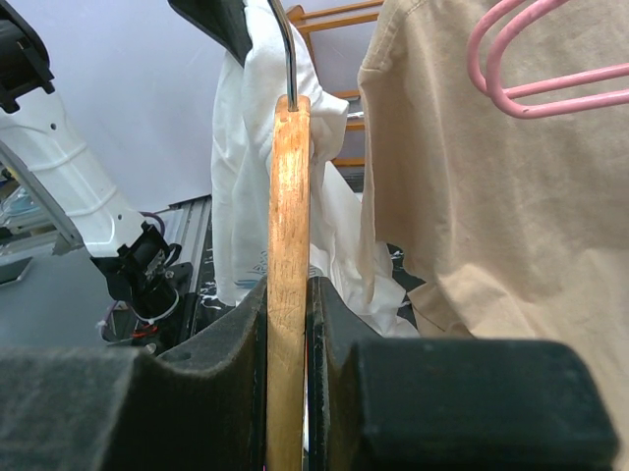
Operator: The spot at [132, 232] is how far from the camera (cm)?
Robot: I'd say 48.7 cm.
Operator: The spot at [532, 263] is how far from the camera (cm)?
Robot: I'd say 30.8 cm.
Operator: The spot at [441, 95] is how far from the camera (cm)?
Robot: I'd say 22.9 cm.
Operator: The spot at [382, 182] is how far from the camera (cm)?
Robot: I'd say 27.5 cm.
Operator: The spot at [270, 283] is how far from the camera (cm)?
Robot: I'd say 10.6 cm.
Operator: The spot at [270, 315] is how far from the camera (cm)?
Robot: I'd say 10.6 cm.
